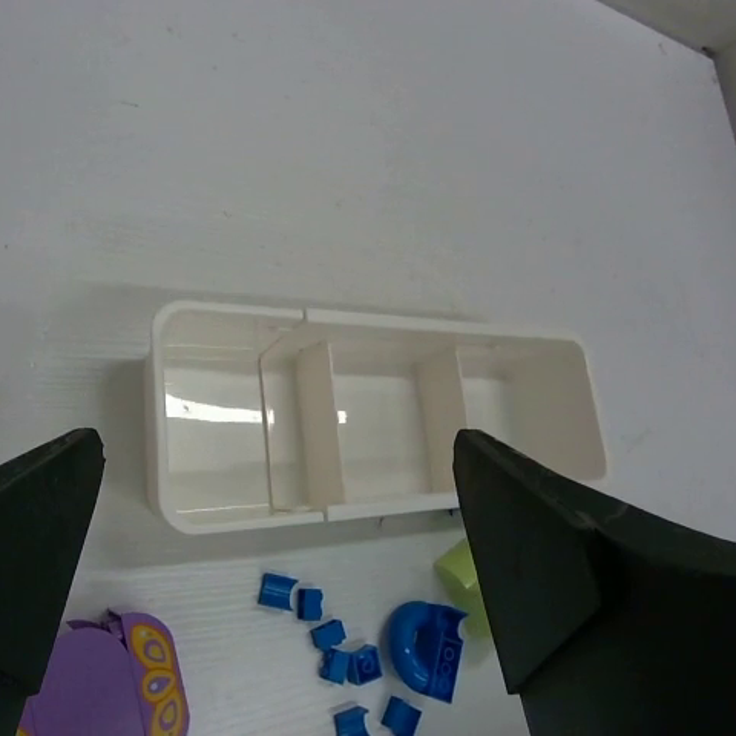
Determine whether the white divided tray seen at (293,414) is wider than 20 cm. nope
